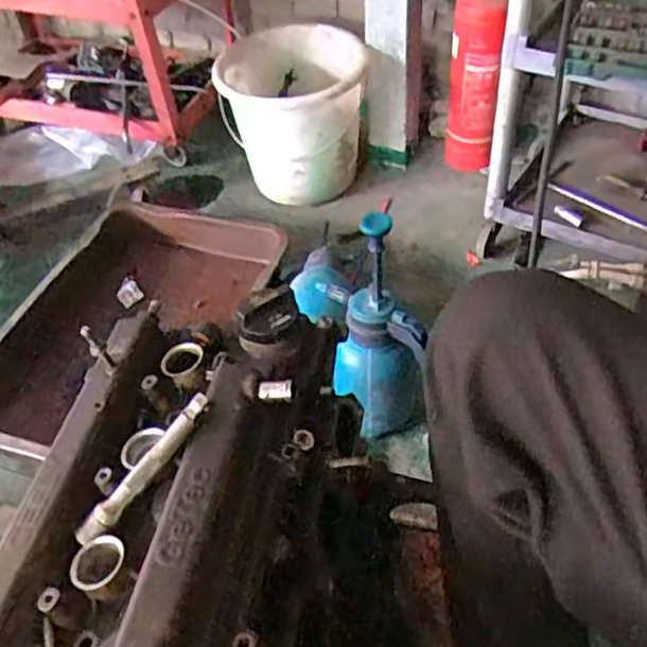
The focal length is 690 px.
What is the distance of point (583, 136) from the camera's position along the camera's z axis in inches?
61.83

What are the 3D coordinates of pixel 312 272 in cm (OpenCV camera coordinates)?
(-2.0, -9.4, 126.0)

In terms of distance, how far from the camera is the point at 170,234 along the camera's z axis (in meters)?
1.505

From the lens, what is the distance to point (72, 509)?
1.525ft

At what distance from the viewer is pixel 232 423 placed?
500mm

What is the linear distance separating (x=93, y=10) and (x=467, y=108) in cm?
85.5

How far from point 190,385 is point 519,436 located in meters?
0.258

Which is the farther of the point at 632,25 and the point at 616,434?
the point at 632,25

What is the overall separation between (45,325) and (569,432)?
39.20 inches

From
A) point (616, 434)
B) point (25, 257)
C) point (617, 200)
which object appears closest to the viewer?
point (616, 434)

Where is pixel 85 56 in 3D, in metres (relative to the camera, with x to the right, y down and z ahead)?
(-0.639, -0.716, 1.856)

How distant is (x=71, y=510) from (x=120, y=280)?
106.1cm

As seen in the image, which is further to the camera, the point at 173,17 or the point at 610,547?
the point at 173,17

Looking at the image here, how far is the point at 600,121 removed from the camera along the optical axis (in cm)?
163.0

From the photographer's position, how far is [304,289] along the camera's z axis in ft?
4.001

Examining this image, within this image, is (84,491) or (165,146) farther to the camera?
(165,146)

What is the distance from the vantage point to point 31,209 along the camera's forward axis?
5.279ft

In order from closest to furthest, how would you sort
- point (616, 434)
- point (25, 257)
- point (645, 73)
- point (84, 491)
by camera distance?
point (616, 434)
point (84, 491)
point (645, 73)
point (25, 257)

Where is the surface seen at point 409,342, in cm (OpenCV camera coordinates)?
(12.7, 2.7, 101.6)

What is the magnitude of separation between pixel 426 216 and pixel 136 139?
2.359 ft

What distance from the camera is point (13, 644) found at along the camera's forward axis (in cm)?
41.4

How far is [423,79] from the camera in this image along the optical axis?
1660 mm

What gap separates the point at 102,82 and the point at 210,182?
0.390 m
